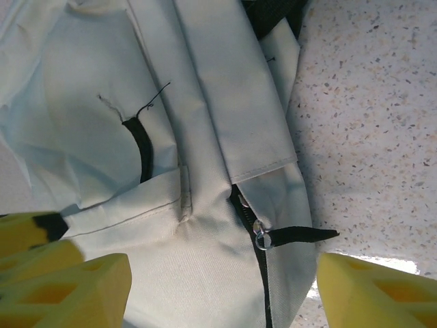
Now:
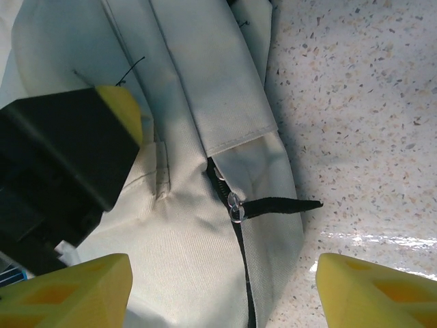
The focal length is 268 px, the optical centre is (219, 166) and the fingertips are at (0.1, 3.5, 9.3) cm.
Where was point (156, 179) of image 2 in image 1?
[180, 205]
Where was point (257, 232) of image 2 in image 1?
[278, 259]
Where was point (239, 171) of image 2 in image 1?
[263, 199]
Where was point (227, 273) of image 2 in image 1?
[243, 294]
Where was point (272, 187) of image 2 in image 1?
[290, 215]
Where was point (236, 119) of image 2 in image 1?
[261, 150]
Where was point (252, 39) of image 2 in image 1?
[279, 74]
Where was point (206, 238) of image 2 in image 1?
[227, 261]
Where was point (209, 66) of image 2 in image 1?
[238, 98]
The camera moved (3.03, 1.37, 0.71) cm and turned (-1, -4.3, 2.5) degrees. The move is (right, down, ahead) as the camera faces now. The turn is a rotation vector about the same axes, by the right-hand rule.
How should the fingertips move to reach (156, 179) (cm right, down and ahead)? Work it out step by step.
Match in image 1: (180, 205)
Lens distortion: small
With the camera's turn undone = (180, 205) rotated by (1, 4.3, -2.5) degrees = (202, 201)
Shift in x = 202 - 156 = 46 px
Pixels from centre = 202 - 219 = -17 px
Depth = (focal length * move right - pixels from centre * move ahead) / shift = (268 * 3.03 - (-17) * 0.71) / 46 = (812.04 - (-12.07)) / 46 = 824.11 / 46 = 17.9 cm
Right of the camera = (x - centre x) * depth / focal length = (156 - 219) * 17.9 / 268 = -4.2 cm
Down from the camera = (y - centre y) * depth / focal length = (179 - 166) * 17.9 / 268 = 0.9 cm
Offset = (right, down, depth) - fingertips = (-4.2, 0.9, 17.9) - (0.1, 3.5, 9.3) = (-4.3, -2.6, 8.6) cm
Between the fingers? no
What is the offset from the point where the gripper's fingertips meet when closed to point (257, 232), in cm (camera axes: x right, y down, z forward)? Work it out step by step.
Match in image 1: (278, 259)
Lens distortion: small
With the camera's turn undone = (278, 259) rotated by (1, 4.3, -2.5) degrees = (303, 252)
Shift in x = 303 - 257 = 46 px
Pixels from centre = 303 - 219 = 84 px
Depth = (focal length * move right - pixels from centre * move ahead) / shift = (268 * 3.03 - 84 * 0.71) / 46 = (812.04 - 59.64) / 46 = 752.4 / 46 = 16.4 cm
Right of the camera = (x - centre x) * depth / focal length = (257 - 219) * 16.4 / 268 = 2.3 cm
Down from the camera = (y - centre y) * depth / focal length = (232 - 166) * 16.4 / 268 = 4.0 cm
Offset = (right, down, depth) - fingertips = (2.3, 4.0, 16.4) - (0.1, 3.5, 9.3) = (2.2, 0.5, 7.1) cm
Between the fingers? no
